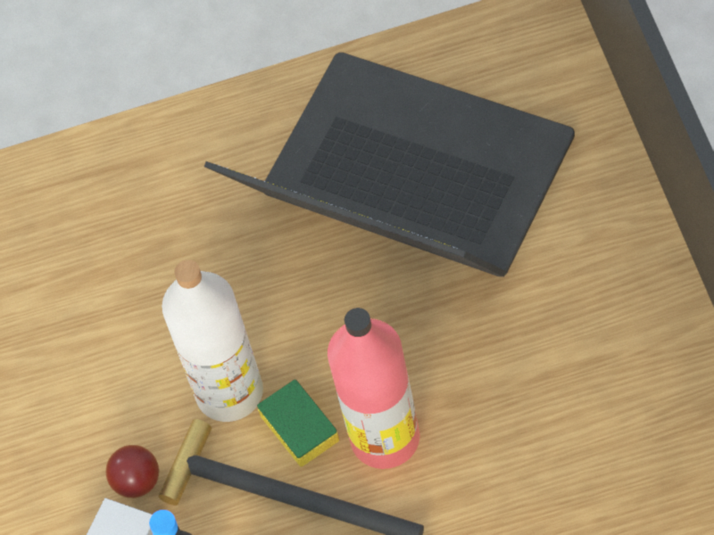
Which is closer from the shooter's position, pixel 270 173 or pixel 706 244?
pixel 706 244

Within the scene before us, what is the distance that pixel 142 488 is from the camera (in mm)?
2978

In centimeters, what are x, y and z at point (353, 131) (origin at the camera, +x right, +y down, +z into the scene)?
(-0.4, -18.3, 324.1)

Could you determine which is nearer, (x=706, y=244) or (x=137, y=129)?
(x=706, y=244)

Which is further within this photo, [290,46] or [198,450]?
[290,46]

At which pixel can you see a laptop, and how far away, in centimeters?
(417, 163), 320.4 centimeters

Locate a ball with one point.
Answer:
(132,471)

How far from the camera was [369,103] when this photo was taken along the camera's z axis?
3261mm

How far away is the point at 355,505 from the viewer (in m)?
2.96

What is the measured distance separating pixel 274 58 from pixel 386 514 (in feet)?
4.90

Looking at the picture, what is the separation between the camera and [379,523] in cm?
293.9

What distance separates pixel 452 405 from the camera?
3.03 meters

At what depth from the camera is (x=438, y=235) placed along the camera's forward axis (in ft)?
10.32

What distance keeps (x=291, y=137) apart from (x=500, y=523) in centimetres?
63.3

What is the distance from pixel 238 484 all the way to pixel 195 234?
0.39 meters

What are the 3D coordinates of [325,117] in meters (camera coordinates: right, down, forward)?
(-0.043, -0.204, 3.259)

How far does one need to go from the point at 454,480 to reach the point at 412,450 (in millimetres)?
64

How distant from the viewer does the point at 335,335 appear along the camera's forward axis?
282.1 centimetres

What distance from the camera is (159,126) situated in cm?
329.7
